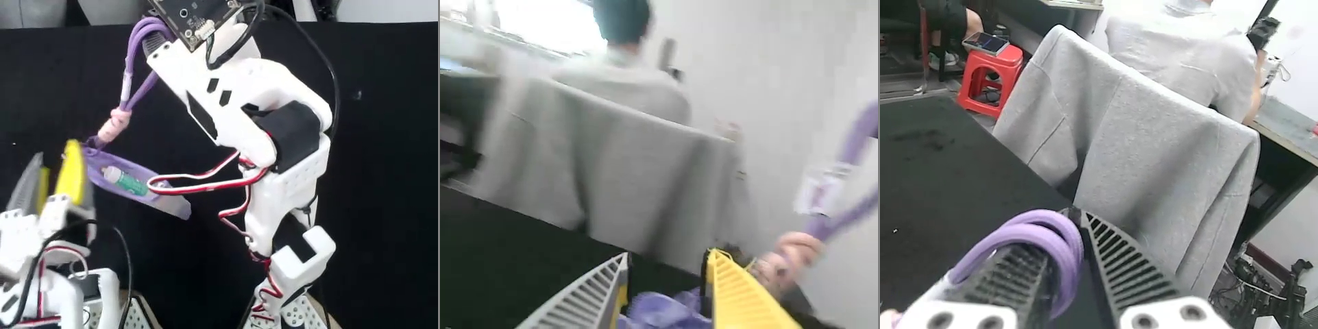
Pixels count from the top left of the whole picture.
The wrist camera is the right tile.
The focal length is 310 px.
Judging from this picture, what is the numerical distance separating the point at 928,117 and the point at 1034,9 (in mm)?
2034

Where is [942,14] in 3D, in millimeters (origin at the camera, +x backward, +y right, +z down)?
(-1728, -846, -816)

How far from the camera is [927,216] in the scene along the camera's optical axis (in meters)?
0.473

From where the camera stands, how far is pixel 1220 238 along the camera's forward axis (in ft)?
1.991

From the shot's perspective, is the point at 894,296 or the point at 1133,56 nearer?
the point at 894,296

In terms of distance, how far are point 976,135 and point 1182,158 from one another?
42.4cm

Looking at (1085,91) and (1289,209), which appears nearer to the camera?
(1085,91)

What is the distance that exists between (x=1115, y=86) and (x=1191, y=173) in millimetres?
214

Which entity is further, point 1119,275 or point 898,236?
point 898,236

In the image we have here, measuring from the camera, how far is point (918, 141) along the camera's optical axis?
58.9 cm

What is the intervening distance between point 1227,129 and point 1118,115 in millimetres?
195

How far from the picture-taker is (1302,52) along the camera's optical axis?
5.189 feet

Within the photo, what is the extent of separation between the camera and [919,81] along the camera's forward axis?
1.908 metres

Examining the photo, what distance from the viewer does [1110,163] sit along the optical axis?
0.623m

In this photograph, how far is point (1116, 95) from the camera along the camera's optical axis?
0.578 m

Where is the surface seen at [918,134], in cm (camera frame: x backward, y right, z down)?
(-60.5, -34.3, -5.3)

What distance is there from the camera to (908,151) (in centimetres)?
56.1

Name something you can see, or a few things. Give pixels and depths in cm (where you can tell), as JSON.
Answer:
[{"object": "red stool", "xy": [989, 72]}, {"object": "strap", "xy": [1038, 229]}, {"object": "bench", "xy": [941, 178], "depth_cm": 53.8}, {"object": "grey cloth", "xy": [1154, 157], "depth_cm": 58.4}]
